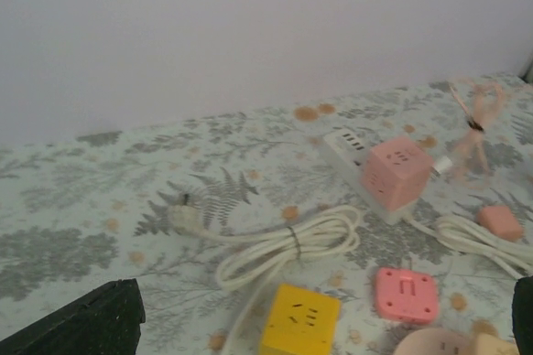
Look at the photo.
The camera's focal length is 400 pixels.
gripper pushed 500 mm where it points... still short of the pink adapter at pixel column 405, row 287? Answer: No
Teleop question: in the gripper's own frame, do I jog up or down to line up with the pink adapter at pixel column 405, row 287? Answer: Down
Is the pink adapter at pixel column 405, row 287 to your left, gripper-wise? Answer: No
